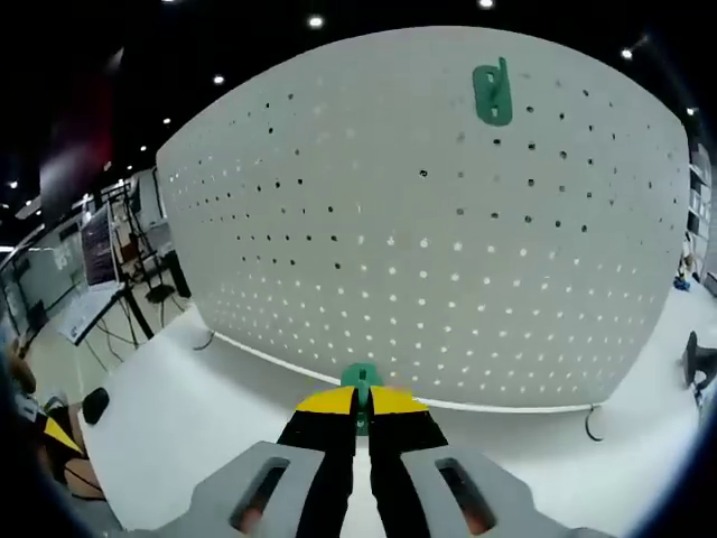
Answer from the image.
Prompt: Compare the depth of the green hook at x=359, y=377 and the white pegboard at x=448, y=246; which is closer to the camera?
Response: the green hook

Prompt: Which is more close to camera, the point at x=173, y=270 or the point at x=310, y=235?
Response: the point at x=310, y=235

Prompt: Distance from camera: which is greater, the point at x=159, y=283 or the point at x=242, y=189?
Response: the point at x=159, y=283

